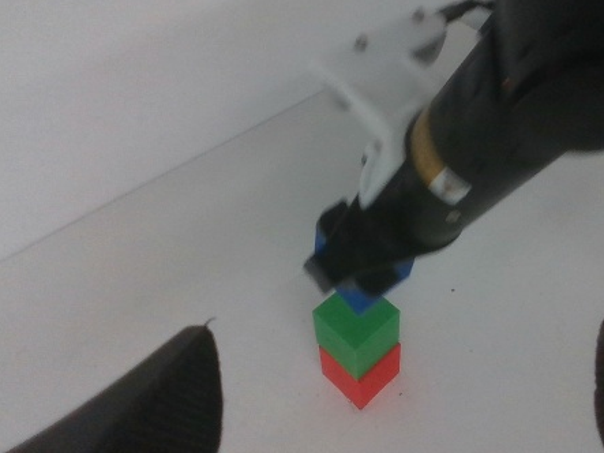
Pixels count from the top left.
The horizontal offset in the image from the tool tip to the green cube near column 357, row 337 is 2.5 centimeters to the left.
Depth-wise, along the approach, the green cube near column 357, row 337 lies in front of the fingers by 30.1 centimeters.
